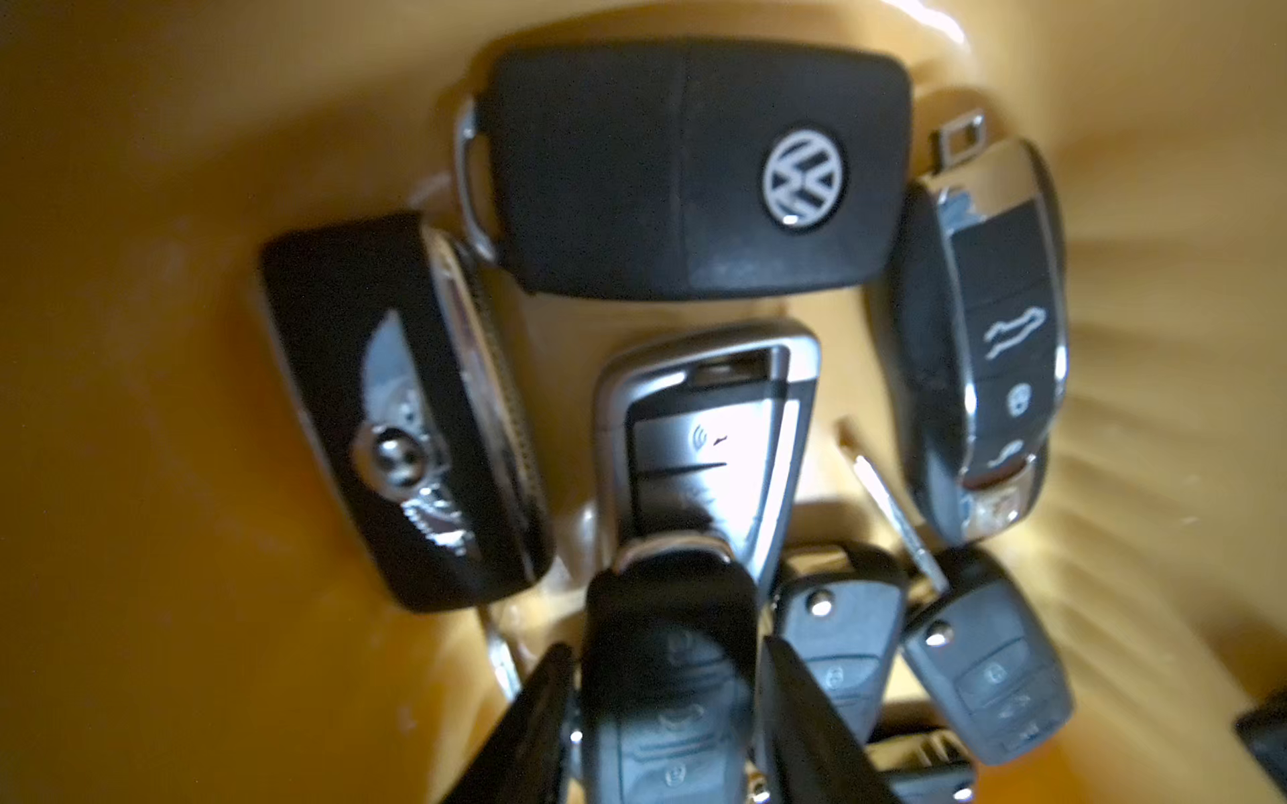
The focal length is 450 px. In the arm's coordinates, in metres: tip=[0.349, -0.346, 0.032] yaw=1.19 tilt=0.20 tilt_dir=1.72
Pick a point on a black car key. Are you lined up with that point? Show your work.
Black car key: pixel (842, 584)
Going straight down, the gripper lands at: (659, 661)
Error right in the image ≈ 0.043 m
Error up in the image ≈ 0.008 m
Image right, in the arm's axes = (cos(yaw), sin(yaw)) = (cos(1.19), sin(1.19)) = (0.372, 0.928)
Image up, in the arm's axes = (-sin(yaw), cos(yaw)) = (-0.928, 0.372)
Move = error right * image right + error up * image up = 0.043 * (0.372, 0.928) + 0.008 * (-0.928, 0.372) = (0.009, 0.043) m
Goal = tip + move = (0.349, -0.346) + (0.009, 0.043) = (0.358, -0.303) m
Length of the move = sqrt(0.009^2 + 0.043^2) = 0.044 m
Lined up (within 0.02 m)? 0.044 >= 0.02, so no
